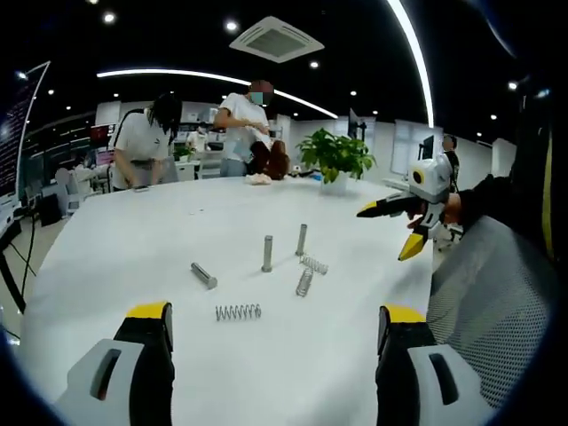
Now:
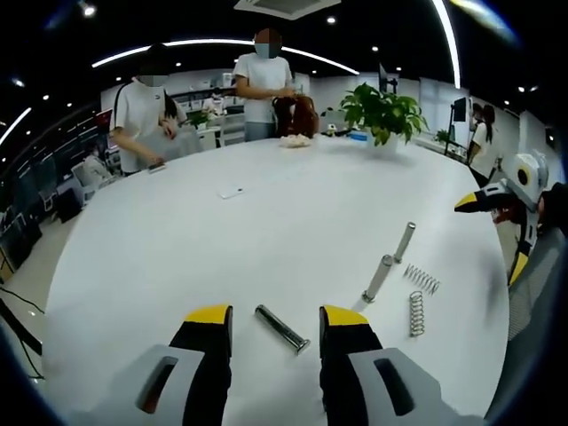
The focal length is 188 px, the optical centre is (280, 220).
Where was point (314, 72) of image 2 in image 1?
[296, 114]
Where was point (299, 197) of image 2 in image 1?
[243, 217]
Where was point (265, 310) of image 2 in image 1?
[197, 264]
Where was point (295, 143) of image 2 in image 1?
[257, 181]
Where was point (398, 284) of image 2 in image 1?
[296, 266]
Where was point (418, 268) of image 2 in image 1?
[318, 260]
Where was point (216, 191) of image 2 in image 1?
[185, 209]
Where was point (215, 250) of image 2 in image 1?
[177, 240]
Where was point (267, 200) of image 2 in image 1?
[220, 217]
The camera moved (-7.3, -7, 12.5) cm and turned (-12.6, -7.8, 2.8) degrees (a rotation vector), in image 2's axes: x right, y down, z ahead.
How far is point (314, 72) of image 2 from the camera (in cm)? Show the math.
Match in image 1: (296, 114)
Lens distortion: too large to triangulate
Estimated depth ≈ 511.3 cm
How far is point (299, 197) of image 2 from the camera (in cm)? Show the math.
Match in image 1: (243, 217)
Lens distortion: small
Corrected for the turn = (243, 217) rotated by (12.6, 7.8, -2.8) degrees = (267, 176)
Disparity in x = 267 - 299 = -32 px
Pixels from centre = 267 - 280 = -13 px
Depth = (focal length · move right - pixels from centre · move ahead) / disparity = (188 · (-7.3) - (-13) · 12.5) / (-32) = (-1372.4 - (-162.5)) / (-32) = -1209.9 / (-32) = 37.8 cm
